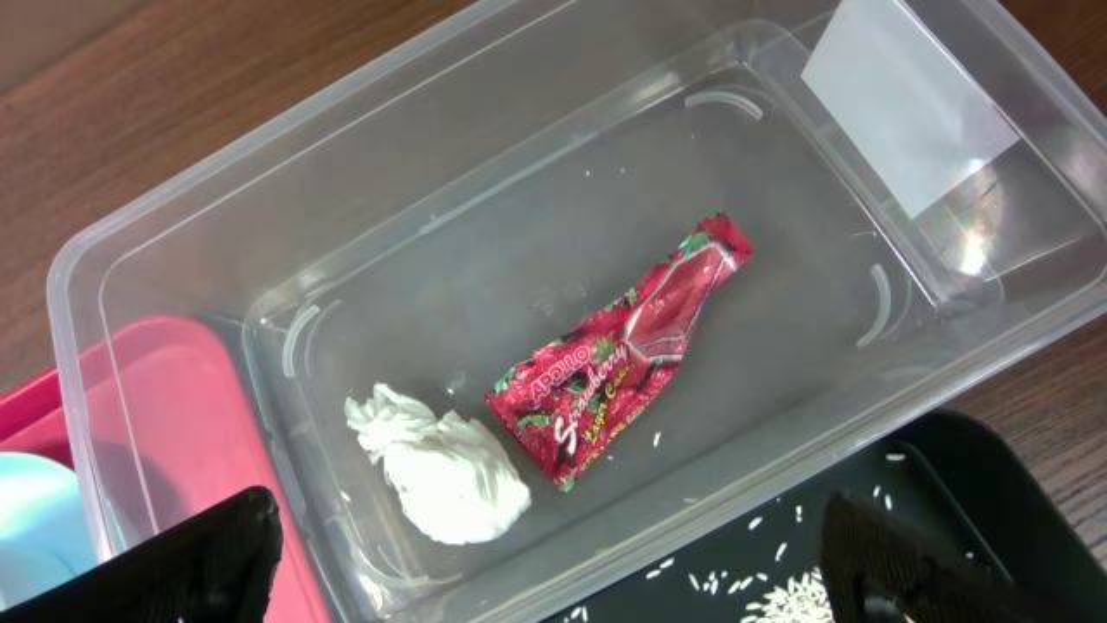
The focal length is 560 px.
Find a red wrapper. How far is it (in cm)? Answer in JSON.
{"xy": [566, 398], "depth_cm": 24.6}
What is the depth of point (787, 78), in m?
0.28
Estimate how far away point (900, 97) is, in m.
0.21
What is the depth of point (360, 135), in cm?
21.9
